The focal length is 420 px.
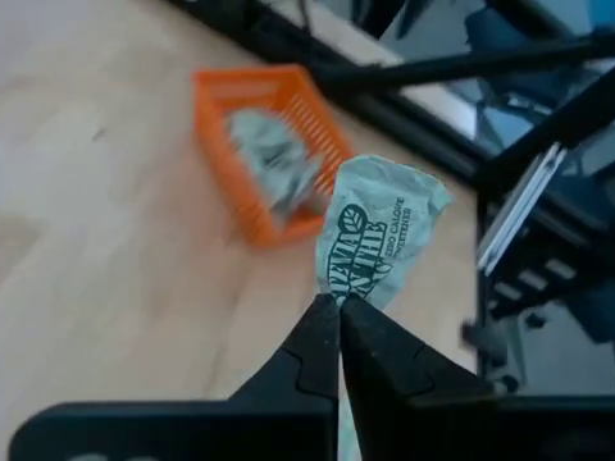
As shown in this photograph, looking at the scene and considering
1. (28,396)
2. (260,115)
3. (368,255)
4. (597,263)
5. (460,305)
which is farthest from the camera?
(597,263)

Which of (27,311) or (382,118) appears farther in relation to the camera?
(382,118)

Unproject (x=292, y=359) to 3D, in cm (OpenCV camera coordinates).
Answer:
(-0.3, 2.2, 7.0)

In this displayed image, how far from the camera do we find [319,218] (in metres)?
0.354

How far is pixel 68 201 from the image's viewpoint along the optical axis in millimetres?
287

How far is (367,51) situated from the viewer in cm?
57.4

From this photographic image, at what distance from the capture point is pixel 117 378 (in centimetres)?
24.9

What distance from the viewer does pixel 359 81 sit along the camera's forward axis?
457 millimetres

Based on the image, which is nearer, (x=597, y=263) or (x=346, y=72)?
(x=346, y=72)

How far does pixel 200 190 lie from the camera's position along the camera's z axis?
0.343 metres

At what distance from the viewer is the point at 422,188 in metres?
0.119

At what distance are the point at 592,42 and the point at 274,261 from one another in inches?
13.99

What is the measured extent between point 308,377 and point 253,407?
0.030m

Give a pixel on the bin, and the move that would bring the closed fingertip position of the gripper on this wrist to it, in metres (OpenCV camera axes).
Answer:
[260, 151], offset (-0.046, -0.086, 0.236)

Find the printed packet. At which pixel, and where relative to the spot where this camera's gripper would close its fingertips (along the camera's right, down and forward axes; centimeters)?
(376, 231), offset (1.2, -2.0, 0.7)

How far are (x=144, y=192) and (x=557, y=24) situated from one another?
941 mm

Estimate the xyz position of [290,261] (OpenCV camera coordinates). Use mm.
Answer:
(-15, 26, 349)

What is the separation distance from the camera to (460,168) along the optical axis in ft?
1.737

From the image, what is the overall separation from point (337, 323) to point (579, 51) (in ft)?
1.435
